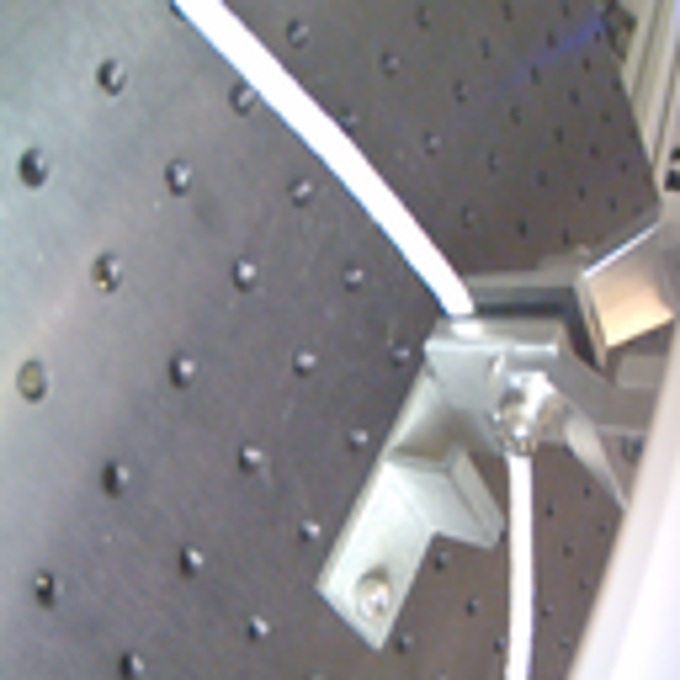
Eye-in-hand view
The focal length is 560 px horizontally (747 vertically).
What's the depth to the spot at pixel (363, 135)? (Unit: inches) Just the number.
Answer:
6.4
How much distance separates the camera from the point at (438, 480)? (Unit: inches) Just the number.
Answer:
5.8
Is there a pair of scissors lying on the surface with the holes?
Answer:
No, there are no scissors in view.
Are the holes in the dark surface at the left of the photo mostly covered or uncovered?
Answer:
Mostly uncovered
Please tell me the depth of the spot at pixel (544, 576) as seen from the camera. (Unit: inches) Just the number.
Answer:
8.7
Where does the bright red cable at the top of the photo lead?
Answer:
The cable at the top is white, not red, and it leads down to the metal bracket.
